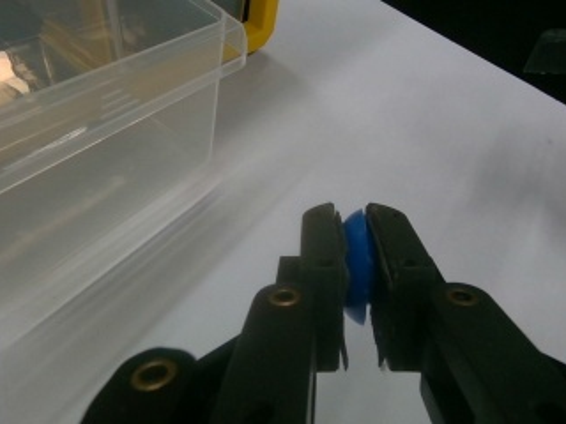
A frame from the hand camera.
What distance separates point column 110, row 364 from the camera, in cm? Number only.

16.3

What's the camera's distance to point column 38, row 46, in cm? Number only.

19.9

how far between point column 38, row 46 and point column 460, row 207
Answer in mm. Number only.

263

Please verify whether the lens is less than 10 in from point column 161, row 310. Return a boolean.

true

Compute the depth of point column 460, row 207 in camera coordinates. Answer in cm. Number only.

25.6

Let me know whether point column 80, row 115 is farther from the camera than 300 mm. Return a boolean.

false

